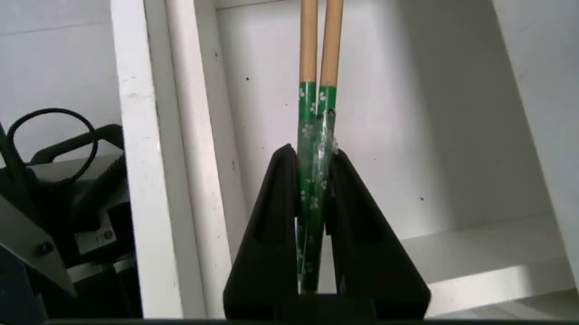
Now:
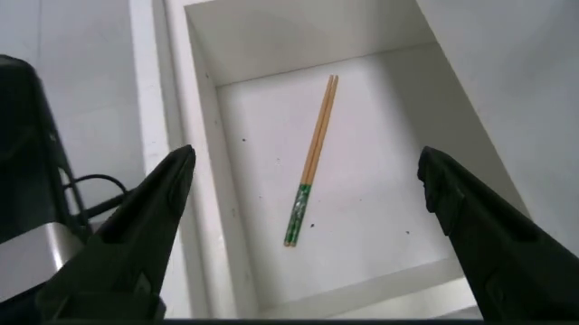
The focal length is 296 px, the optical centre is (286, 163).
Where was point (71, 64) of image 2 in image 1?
out of view
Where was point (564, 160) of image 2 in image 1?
out of view
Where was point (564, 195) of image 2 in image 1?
out of view
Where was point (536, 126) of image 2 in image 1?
out of view
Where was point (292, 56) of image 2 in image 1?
out of view
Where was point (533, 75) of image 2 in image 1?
out of view
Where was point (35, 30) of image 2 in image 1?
out of view
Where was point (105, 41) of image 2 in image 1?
out of view
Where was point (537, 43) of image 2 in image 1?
out of view
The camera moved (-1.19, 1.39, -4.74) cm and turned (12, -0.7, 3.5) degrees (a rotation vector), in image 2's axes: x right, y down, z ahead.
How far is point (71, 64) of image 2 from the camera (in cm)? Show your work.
Match in image 1: out of view, so can't triangulate
Estimated depth ≈ 83.2 cm
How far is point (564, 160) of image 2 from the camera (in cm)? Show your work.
Match in image 1: out of view, so can't triangulate
Estimated depth ≈ 13.8 cm
